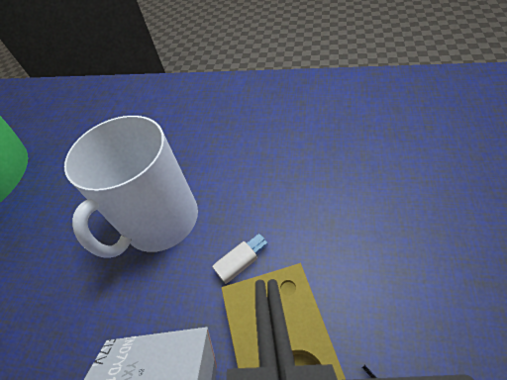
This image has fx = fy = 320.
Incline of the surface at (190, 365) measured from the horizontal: 35°
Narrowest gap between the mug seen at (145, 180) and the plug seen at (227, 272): 1.8 inches
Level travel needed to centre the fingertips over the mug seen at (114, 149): 6.5 inches
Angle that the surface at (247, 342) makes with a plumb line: 90°
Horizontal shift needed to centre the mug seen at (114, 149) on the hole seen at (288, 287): 5.9 inches
